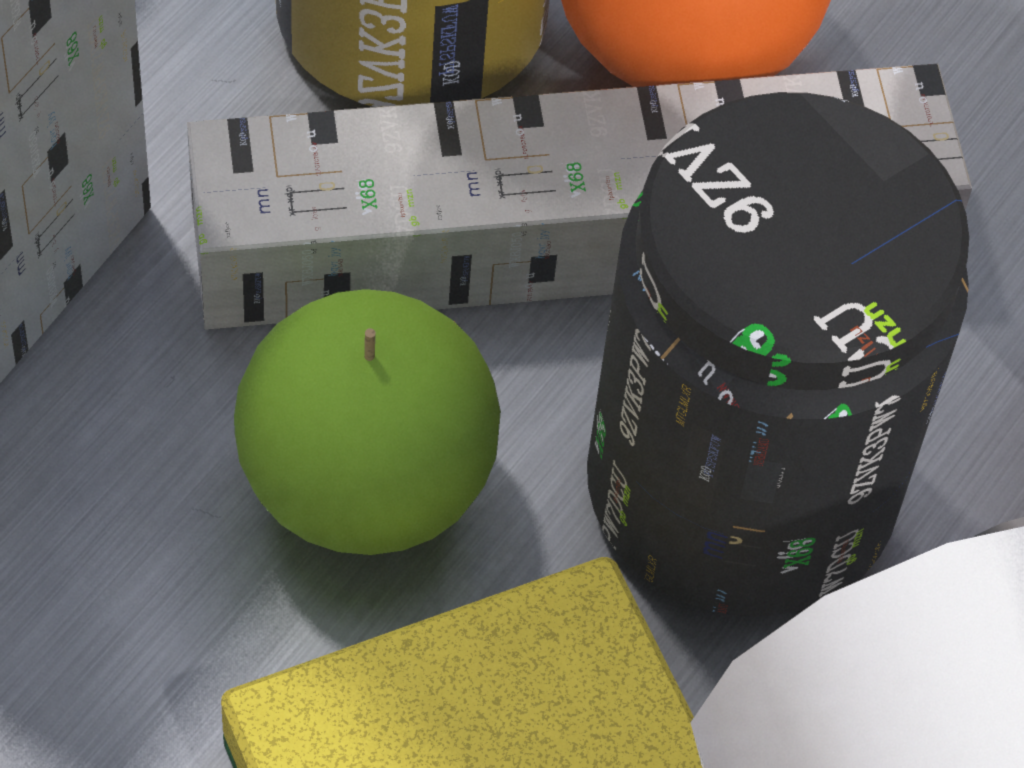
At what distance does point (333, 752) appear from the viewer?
27.20 inches

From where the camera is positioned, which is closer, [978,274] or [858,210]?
[858,210]

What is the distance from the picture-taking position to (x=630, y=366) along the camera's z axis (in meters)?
0.683

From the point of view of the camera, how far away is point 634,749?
27.39 inches

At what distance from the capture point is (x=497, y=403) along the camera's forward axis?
2.391ft

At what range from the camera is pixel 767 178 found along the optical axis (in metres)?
0.669

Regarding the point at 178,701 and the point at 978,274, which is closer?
the point at 178,701

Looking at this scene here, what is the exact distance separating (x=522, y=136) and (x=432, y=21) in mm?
39

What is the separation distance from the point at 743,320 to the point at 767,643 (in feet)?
0.874

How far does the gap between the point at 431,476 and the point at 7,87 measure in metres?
0.134

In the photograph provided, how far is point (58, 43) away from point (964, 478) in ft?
0.835

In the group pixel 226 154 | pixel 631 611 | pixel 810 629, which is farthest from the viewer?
pixel 226 154

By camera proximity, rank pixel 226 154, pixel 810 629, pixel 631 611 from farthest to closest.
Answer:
pixel 226 154, pixel 631 611, pixel 810 629

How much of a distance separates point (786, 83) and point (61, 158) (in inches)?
7.55

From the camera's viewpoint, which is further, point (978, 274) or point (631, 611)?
point (978, 274)

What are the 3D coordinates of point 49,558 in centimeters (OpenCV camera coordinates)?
(-11.4, 4.3, 74.2)

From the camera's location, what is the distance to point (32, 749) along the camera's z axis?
71.5 centimetres

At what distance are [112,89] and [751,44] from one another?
169 millimetres

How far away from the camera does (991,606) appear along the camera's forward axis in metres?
0.373

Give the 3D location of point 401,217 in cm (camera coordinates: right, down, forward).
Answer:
(-2.8, -4.2, 75.8)

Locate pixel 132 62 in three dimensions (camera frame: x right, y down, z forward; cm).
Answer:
(-9.4, -8.0, 74.3)

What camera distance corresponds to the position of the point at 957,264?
65.9 cm

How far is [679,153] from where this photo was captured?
671mm
